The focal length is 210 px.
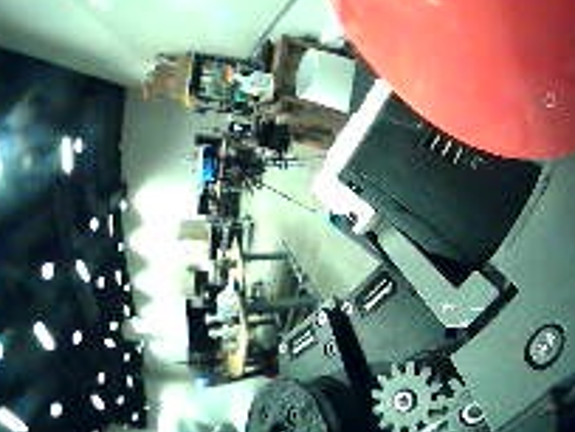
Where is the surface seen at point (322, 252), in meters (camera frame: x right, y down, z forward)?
(0.351, 0.374, 2.169)

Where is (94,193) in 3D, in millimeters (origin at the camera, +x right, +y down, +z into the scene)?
(-4570, -278, 3918)

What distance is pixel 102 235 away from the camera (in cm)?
446.9

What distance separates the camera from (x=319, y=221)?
7.333ft

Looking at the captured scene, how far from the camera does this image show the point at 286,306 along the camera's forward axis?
2066 mm

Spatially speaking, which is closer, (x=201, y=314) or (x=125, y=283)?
(x=201, y=314)

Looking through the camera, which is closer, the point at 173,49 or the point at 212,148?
the point at 173,49

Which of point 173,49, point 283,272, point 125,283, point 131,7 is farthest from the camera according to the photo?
point 125,283

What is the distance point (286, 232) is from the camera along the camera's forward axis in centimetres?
298.6

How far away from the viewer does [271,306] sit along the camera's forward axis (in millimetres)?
2009

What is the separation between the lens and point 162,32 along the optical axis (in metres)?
1.111

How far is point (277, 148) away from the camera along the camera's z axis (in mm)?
3057

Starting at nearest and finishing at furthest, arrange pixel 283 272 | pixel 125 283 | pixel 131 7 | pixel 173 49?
pixel 131 7 → pixel 173 49 → pixel 283 272 → pixel 125 283

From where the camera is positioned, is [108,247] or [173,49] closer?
[173,49]

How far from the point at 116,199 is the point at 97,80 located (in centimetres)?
309.3

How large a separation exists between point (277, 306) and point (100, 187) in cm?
511.7

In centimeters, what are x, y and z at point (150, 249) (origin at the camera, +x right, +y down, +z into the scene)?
(-395.8, 116.4, 566.1)

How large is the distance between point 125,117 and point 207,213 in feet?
11.777

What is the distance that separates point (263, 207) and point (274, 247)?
872 millimetres

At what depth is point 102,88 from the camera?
3353 mm

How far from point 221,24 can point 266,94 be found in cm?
60.8

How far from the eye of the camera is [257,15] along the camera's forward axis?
0.880 metres

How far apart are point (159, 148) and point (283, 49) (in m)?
5.267
